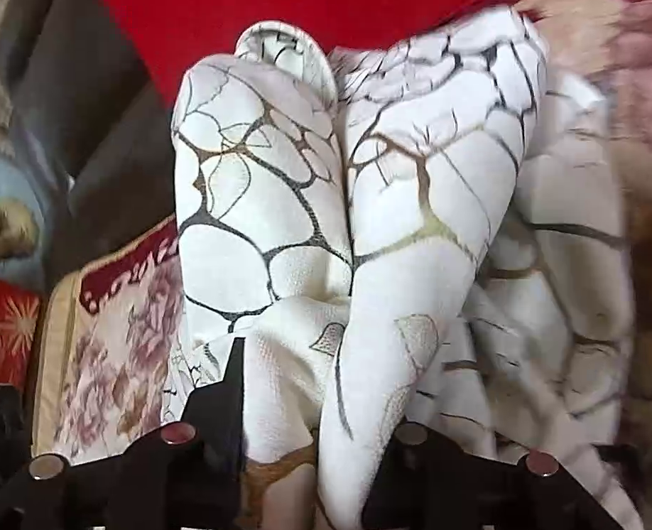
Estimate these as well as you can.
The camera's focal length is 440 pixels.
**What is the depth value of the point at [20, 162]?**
about 37.6 in

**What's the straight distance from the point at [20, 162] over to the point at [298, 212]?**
about 47.1 in

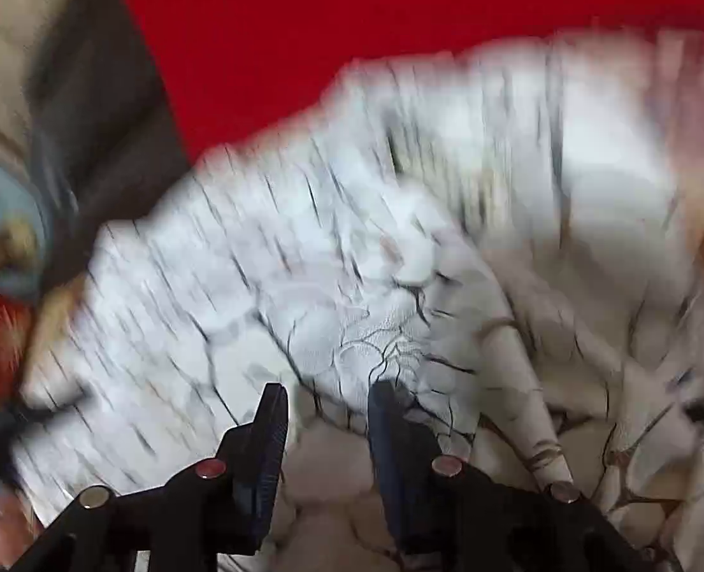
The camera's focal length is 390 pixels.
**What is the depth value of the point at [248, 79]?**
about 14.5 in

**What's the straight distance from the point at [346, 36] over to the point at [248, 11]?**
about 4.6 in

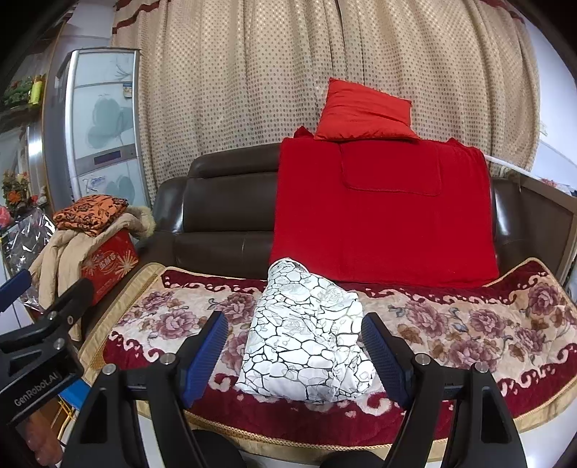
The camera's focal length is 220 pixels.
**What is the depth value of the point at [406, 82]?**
about 28.7 in

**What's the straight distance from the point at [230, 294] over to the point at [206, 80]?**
about 40.2 in

